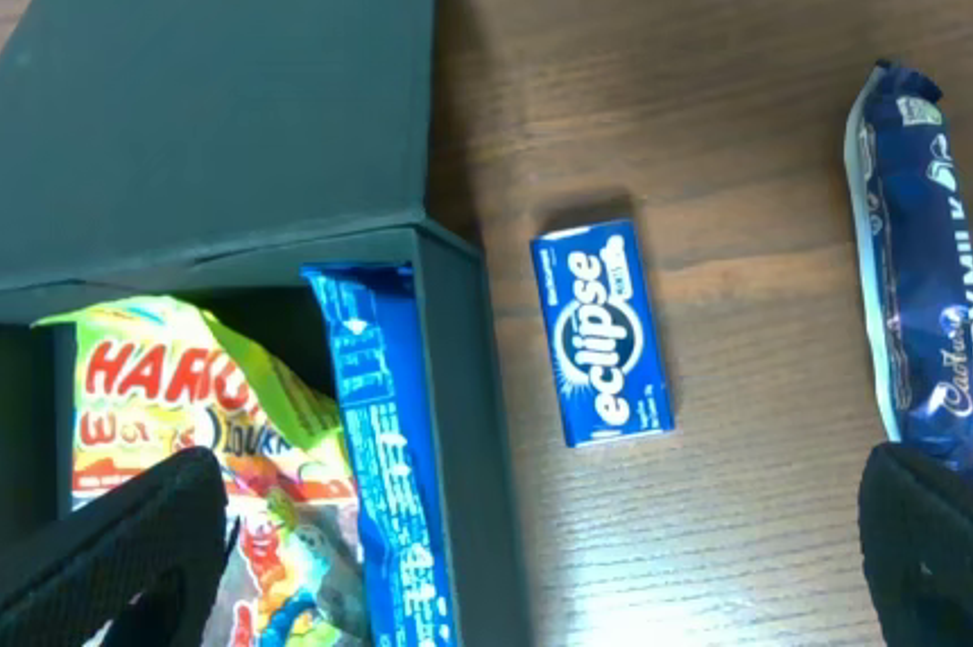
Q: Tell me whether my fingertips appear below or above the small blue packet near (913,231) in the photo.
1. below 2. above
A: 1
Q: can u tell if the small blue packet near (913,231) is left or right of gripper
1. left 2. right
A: 2
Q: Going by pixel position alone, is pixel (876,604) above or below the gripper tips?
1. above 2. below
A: 2
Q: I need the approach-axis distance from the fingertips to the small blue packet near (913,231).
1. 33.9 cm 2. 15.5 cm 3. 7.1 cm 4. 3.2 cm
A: 2
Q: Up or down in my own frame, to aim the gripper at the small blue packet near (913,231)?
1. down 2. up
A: 1
